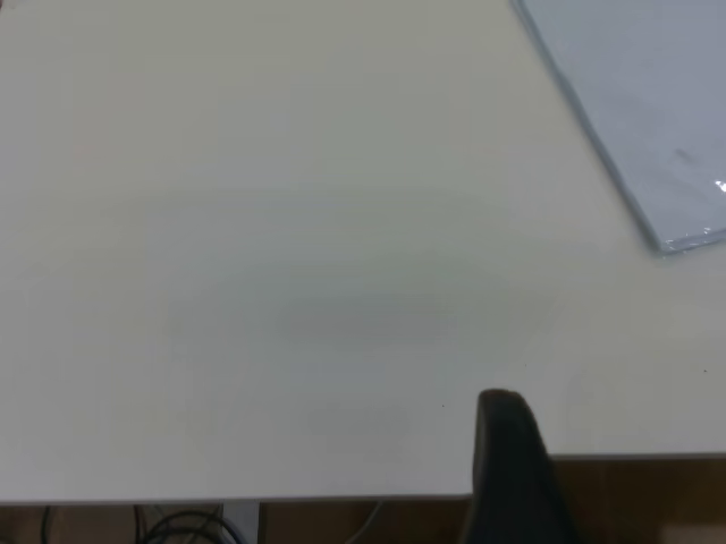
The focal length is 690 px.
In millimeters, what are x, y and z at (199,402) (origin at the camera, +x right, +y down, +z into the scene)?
(-116, 83, 471)

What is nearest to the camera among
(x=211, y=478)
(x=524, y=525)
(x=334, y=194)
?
(x=524, y=525)

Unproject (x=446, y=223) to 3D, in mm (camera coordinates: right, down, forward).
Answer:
(58, -44, 533)

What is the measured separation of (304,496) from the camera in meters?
0.448

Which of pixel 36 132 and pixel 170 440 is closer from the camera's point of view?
pixel 170 440

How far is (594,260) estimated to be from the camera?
51.9cm

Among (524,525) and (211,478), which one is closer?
(524,525)

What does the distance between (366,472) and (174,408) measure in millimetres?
136

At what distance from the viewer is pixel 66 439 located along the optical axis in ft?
1.515

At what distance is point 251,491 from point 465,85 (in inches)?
14.53

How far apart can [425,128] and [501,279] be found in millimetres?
147

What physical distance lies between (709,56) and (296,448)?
0.480 meters

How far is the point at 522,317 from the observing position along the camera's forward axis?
1.637 feet

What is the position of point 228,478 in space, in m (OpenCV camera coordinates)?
(-0.092, 0.128, 0.451)

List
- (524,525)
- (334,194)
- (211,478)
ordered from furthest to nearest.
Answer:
(334,194) > (211,478) > (524,525)

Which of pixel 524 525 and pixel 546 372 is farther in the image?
pixel 546 372

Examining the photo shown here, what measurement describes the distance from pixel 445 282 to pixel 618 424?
152mm

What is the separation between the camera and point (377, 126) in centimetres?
57.2

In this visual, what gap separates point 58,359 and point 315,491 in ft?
0.660

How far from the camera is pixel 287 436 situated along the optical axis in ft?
1.516

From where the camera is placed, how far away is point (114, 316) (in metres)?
0.498

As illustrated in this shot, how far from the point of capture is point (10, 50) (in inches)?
23.85

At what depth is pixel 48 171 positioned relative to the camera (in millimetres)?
552
